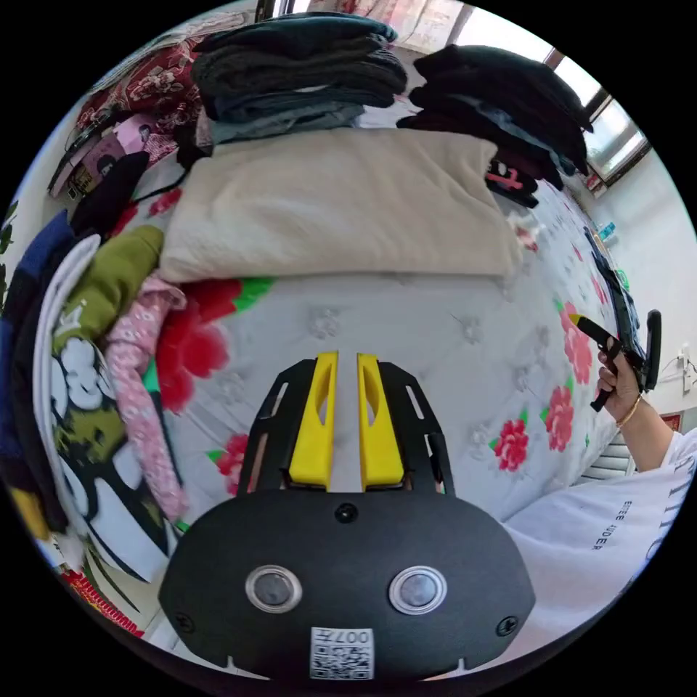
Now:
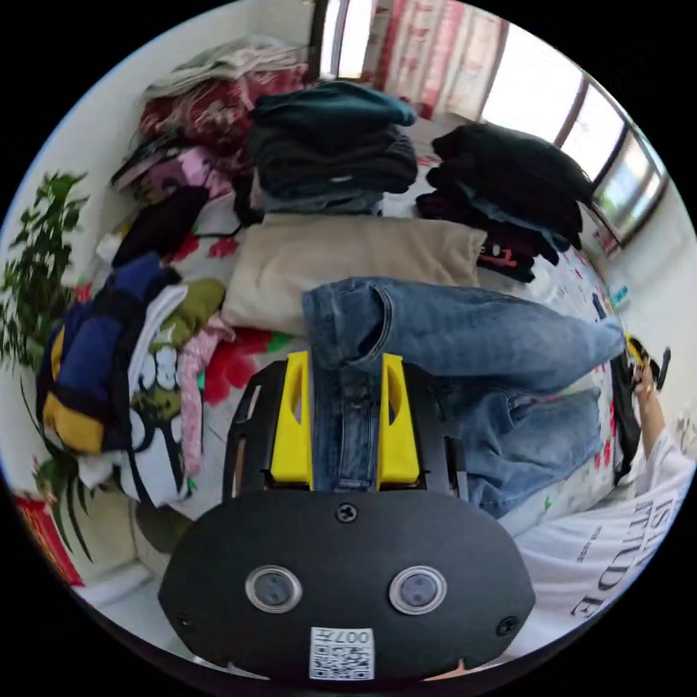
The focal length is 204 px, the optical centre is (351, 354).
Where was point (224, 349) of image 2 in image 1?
[174, 323]
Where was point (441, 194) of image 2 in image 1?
[432, 112]
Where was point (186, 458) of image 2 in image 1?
[161, 500]
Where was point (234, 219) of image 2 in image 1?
[178, 169]
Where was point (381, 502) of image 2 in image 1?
on the gripper
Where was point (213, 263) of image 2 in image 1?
[154, 220]
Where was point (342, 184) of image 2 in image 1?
[315, 95]
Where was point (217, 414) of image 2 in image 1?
[186, 424]
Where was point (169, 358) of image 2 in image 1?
[81, 356]
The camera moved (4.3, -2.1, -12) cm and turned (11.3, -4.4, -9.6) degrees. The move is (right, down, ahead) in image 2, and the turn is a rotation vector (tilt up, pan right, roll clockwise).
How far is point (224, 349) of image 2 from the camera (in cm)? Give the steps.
Same point in image 1: (174, 323)
Lens distortion: too large to triangulate
Depth by eye ≈ 33.0 cm
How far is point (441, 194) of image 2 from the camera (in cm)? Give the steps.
Same point in image 1: (432, 112)
Lens distortion: too large to triangulate
Depth by eye ≈ 43.4 cm
